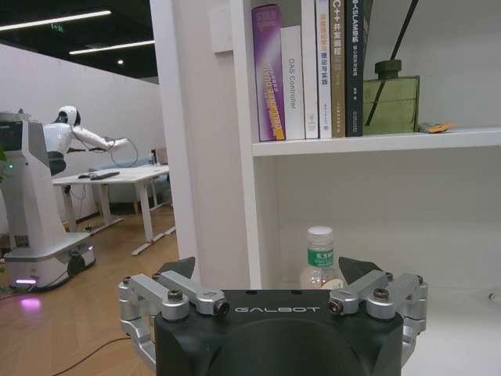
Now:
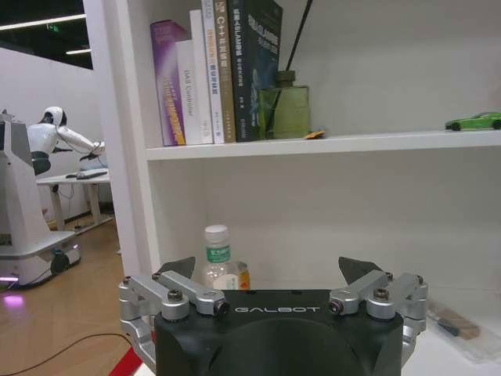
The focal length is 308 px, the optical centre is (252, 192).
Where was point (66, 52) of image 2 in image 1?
[70, 52]
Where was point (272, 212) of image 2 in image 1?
[349, 212]
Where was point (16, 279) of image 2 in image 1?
[34, 281]
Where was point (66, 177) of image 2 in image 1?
[79, 177]
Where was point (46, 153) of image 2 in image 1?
[61, 153]
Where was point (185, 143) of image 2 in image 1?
[285, 138]
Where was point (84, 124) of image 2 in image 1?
[92, 124]
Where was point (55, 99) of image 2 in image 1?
[61, 98]
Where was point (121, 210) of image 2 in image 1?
[182, 210]
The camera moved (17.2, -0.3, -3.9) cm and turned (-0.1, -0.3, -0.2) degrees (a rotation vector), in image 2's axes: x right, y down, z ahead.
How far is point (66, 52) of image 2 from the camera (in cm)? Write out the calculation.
In image 1: (70, 52)
Lens distortion: small
Corrected for the turn = (70, 52) rotated by (0.1, 0.3, 0.2) degrees = (73, 51)
Disparity in x = 73 - 66 = 7 px, too small to triangulate
Depth ≈ 530.6 cm
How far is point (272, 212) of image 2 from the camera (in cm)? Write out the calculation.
In image 1: (349, 212)
Lens distortion: small
Corrected for the turn = (349, 212) rotated by (0.1, 0.3, 0.2) degrees = (351, 212)
Disparity in x = 351 - 272 = 79 px
Pixels from centre = 351 - 252 = 99 px
Depth = (focal length · move right - pixels from centre · move ahead) / disparity = (308 · 17.2 - 99 · (-3.9)) / 79 = (5297.6 - (-386.1)) / 79 = 5683.7 / 79 = 71.9 cm
